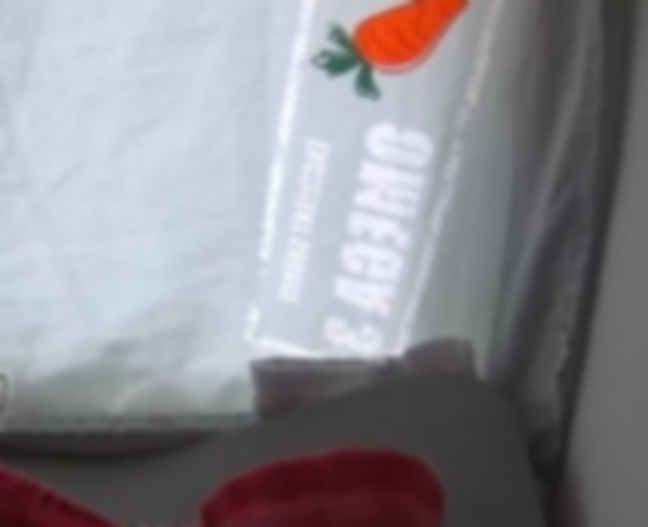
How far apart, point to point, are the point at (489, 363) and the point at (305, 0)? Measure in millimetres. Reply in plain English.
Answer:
Between the point at (489, 363) and the point at (305, 0), the distance is 194 mm.
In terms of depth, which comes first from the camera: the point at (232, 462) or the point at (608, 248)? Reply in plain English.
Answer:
Of the point at (232, 462) and the point at (608, 248), the shallower in depth is the point at (608, 248).
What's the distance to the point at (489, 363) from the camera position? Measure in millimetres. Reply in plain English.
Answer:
In camera coordinates, the point at (489, 363) has a depth of 356 mm.
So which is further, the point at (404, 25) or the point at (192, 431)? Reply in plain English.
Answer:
Seen from the camera, of the point at (404, 25) and the point at (192, 431) the further one is the point at (192, 431).
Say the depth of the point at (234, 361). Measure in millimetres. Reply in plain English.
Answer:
The camera is separated from the point at (234, 361) by 396 mm.
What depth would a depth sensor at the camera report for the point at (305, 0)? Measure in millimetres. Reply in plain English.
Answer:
Looking through the camera, the point at (305, 0) is about 306 mm away.
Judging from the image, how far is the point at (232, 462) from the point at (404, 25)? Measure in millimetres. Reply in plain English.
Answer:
As the crow flies, the point at (232, 462) to the point at (404, 25) is 226 mm.
